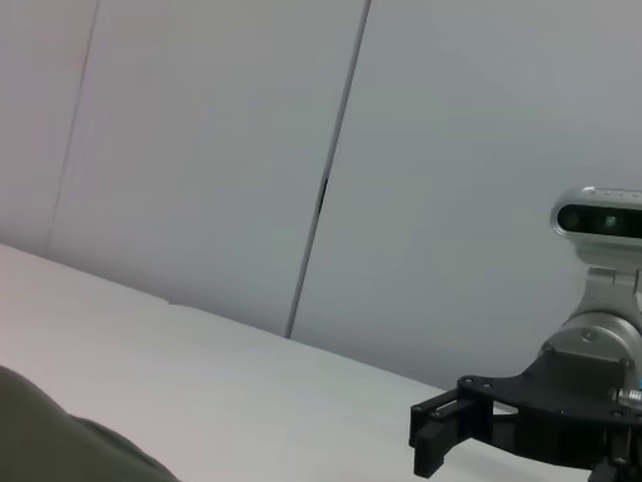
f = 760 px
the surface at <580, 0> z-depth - 82.5 centimeters
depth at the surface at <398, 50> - 88.6 centimeters
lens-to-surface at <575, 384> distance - 37.4 centimeters
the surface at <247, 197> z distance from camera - 94.7 centimeters
